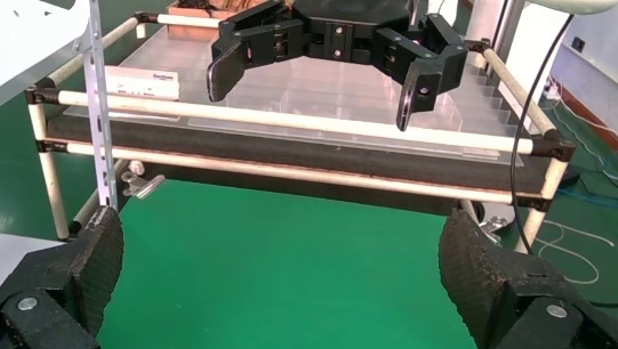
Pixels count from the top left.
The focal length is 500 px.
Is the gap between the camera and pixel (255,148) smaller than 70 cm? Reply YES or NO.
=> NO
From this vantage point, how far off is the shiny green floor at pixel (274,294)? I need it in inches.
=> 25.4 in
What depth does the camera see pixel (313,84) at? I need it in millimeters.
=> 1293 mm
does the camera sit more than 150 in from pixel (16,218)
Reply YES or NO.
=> NO
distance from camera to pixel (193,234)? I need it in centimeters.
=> 73.2 cm
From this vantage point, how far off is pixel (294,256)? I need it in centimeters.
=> 71.6 cm
